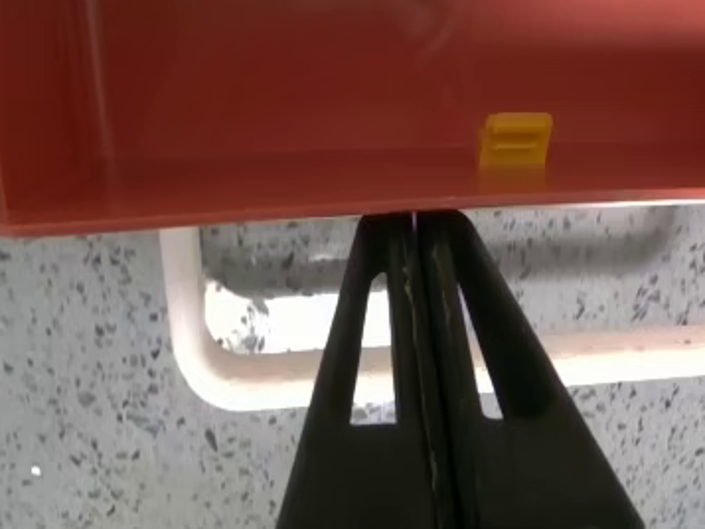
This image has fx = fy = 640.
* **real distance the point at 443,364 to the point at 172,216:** 54 mm
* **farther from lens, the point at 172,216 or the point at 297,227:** the point at 297,227
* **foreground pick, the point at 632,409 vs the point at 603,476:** the point at 603,476
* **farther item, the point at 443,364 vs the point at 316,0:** the point at 316,0
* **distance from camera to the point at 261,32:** 154 mm
